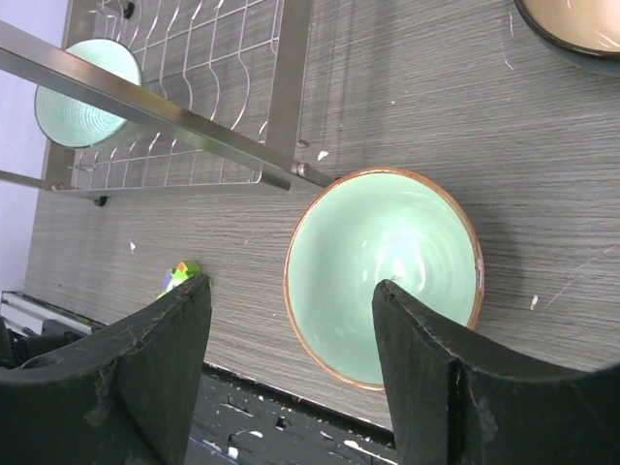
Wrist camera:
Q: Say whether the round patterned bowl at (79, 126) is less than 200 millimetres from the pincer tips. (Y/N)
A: N.
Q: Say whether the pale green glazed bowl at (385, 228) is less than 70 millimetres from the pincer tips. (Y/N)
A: N.
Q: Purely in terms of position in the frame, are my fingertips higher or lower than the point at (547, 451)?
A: Higher.
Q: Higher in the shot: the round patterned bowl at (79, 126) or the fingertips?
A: The round patterned bowl at (79, 126).
